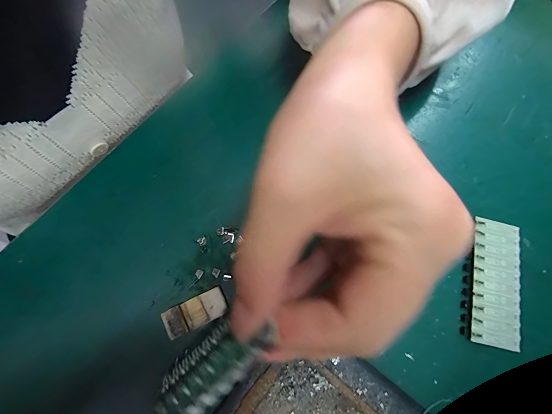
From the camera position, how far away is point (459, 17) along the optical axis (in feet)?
0.455

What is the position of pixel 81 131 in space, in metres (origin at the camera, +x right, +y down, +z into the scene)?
(-0.150, -0.058, 0.201)

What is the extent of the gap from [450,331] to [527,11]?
0.906ft

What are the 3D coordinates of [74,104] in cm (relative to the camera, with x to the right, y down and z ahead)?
(-14.6, -7.5, 18.9)

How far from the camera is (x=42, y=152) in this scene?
0.629 feet

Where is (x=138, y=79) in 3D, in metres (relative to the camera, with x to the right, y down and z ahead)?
(-0.110, -0.103, 0.209)

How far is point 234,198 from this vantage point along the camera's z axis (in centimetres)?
18.7

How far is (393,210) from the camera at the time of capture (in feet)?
0.250

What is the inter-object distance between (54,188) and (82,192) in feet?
0.157

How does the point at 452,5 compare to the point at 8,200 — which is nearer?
the point at 452,5

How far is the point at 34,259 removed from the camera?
0.179m

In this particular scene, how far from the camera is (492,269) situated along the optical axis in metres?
0.171

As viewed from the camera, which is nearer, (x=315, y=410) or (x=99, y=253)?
(x=315, y=410)

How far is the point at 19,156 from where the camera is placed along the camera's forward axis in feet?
0.604

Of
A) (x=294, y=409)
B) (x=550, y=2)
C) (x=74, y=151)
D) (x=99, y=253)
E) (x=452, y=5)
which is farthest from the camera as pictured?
(x=550, y=2)

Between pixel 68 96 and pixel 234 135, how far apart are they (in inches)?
4.65

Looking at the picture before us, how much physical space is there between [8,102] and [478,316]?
32.5 cm

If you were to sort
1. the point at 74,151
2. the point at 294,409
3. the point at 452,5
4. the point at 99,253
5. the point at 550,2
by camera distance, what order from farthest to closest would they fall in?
the point at 550,2, the point at 74,151, the point at 99,253, the point at 294,409, the point at 452,5

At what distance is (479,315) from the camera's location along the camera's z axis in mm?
163

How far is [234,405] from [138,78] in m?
0.239

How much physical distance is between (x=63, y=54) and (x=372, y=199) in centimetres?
21.4

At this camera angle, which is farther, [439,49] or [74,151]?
[74,151]

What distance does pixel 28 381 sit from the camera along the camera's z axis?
0.518 ft
